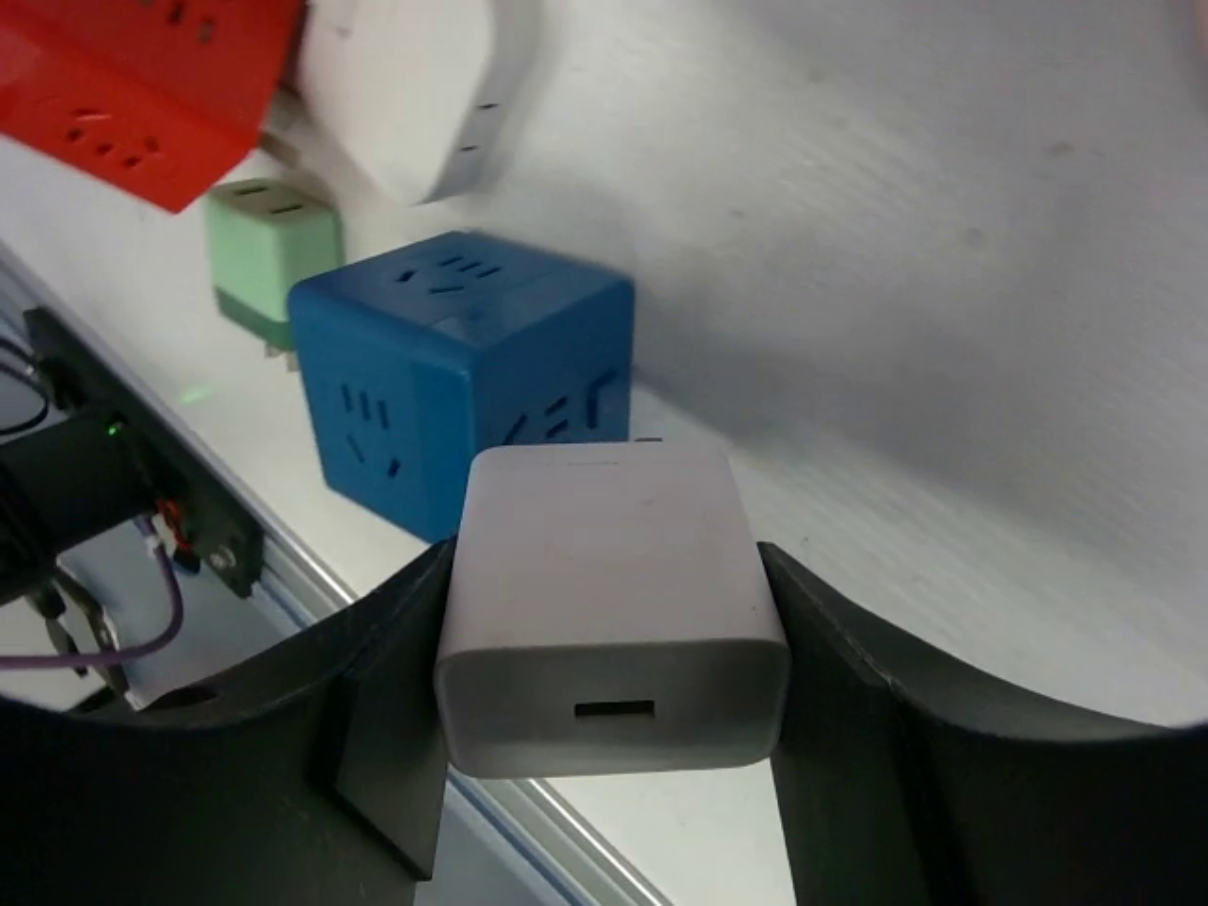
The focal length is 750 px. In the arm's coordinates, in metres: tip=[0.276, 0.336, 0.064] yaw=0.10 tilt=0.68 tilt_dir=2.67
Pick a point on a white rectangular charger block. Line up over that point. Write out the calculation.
White rectangular charger block: pixel (608, 587)
Where the gripper would land: (736, 445)
Gap right in the image ≈ 0.019 m, ignoring height (the point only appears left of the landing spot because of the viewpoint)
Gap up in the image ≈ 0.017 m, ignoring height (the point only appears below the landing spot because of the viewpoint)
Image right, in the arm's axes = (cos(yaw), sin(yaw)) = (cos(0.10), sin(0.10)) = (0.995, 0.100)
Image up, in the arm's axes = (-sin(yaw), cos(yaw)) = (-0.100, 0.995)
Move = gap right · image right + gap up · image up = 0.019 · (0.995, 0.100) + 0.017 · (-0.100, 0.995) = (0.017, 0.019) m
Target = tip + move = (0.276, 0.336) + (0.017, 0.019) = (0.293, 0.355) m
Length of the move = √(0.017² + 0.019²) = 0.025 m
Lined up already (within 0.02 m)? 0.025 ≥ 0.02, so no
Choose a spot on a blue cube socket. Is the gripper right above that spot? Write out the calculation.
Blue cube socket: pixel (463, 378)
Where the gripper would land: (736, 445)
Gap right in the image ≈ -0.031 m
Gap up in the image ≈ 0.032 m
Image right, in the arm's axes = (cos(yaw), sin(yaw)) = (cos(0.10), sin(0.10)) = (0.995, 0.100)
Image up, in the arm's axes = (-sin(yaw), cos(yaw)) = (-0.100, 0.995)
Move = gap right · image right + gap up · image up = -0.031 · (0.995, 0.100) + 0.032 · (-0.100, 0.995) = (-0.034, 0.029) m
Target = tip + move = (0.276, 0.336) + (-0.034, 0.029) = (0.242, 0.365) m
Length of the move = √((-0.034)² + 0.029²) = 0.045 m
Lined up (within 0.02 m)? 0.045 ≥ 0.02, so no
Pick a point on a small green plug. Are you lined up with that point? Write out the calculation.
Small green plug: pixel (274, 248)
Where the gripper would land: (736, 445)
Gap right in the image ≈ -0.144 m
Gap up in the image ≈ 0.035 m
Image right, in the arm's axes = (cos(yaw), sin(yaw)) = (cos(0.10), sin(0.10)) = (0.995, 0.100)
Image up, in the arm's axes = (-sin(yaw), cos(yaw)) = (-0.100, 0.995)
Move = gap right · image right + gap up · image up = -0.144 · (0.995, 0.100) + 0.035 · (-0.100, 0.995) = (-0.147, 0.020) m
Target = tip + move = (0.276, 0.336) + (-0.147, 0.020) = (0.129, 0.356) m
Length of the move = √((-0.147)² + 0.020²) = 0.148 m
Lined up (within 0.02 m)? 0.148 ≥ 0.02, so no
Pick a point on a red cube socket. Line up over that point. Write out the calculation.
Red cube socket: pixel (133, 78)
Where the gripper would land: (736, 445)
Gap right in the image ≈ -0.126 m
Gap up in the image ≈ 0.082 m
Image right, in the arm's axes = (cos(yaw), sin(yaw)) = (cos(0.10), sin(0.10)) = (0.995, 0.100)
Image up, in the arm's axes = (-sin(yaw), cos(yaw)) = (-0.100, 0.995)
Move = gap right · image right + gap up · image up = -0.126 · (0.995, 0.100) + 0.082 · (-0.100, 0.995) = (-0.134, 0.069) m
Target = tip + move = (0.276, 0.336) + (-0.134, 0.069) = (0.142, 0.405) m
Length of the move = √((-0.134)² + 0.069²) = 0.151 m
Lined up already (within 0.02 m)? 0.151 ≥ 0.02, so no
